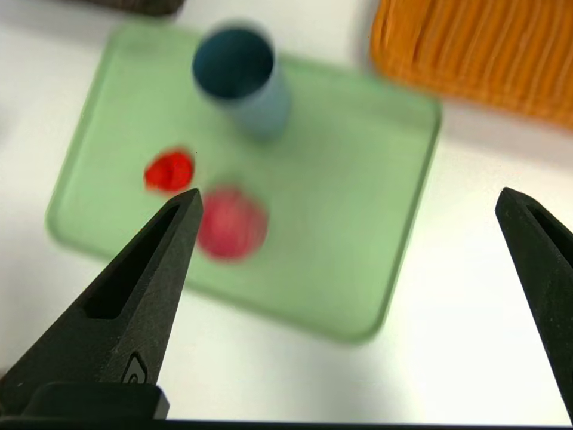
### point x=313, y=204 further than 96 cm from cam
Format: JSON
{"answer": false}

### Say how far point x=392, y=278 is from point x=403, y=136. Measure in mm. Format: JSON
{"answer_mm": 147}

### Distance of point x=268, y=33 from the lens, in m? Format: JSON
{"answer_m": 0.436}

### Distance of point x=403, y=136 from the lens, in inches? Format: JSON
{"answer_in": 15.5}

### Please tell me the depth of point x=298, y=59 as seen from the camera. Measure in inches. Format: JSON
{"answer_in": 16.6}

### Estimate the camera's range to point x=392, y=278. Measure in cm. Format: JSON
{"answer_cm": 38.0}

